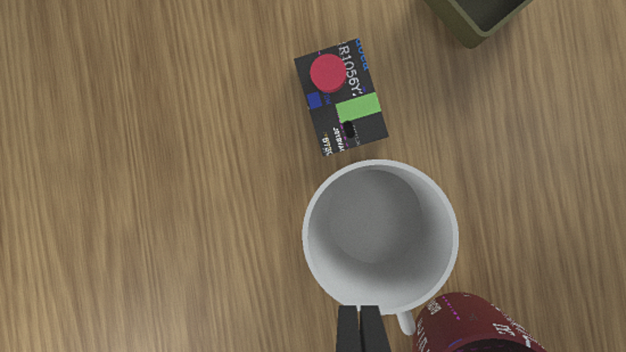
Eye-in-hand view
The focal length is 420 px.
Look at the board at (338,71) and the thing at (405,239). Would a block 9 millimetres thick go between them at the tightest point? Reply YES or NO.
YES.
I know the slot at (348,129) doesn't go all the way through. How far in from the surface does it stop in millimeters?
Around 11 millimetres.
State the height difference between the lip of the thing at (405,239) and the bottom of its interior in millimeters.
Around 73 millimetres.
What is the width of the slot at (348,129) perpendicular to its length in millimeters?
Around 8 millimetres.
